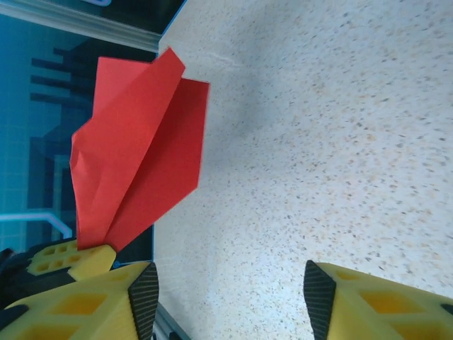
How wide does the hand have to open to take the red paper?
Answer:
approx. 10.1 centimeters
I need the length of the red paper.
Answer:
approx. 15.6 centimeters
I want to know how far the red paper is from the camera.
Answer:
approx. 21.3 centimeters
